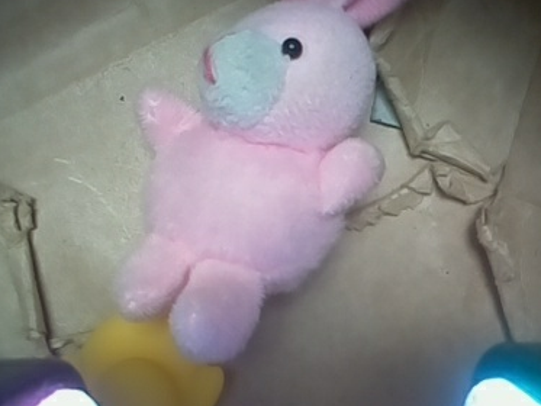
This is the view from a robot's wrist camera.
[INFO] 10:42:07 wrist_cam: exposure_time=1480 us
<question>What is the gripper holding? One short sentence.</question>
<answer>The gripper isn't holding anything.</answer>
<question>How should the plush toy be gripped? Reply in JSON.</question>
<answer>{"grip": "around the body", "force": "gentle"}</answer>
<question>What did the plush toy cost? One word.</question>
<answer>Unknown</answer>
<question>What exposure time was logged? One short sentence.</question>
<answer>The logged exposure time was 1480 us.</answer>
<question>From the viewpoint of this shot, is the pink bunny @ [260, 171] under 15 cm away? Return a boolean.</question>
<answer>True</answer>
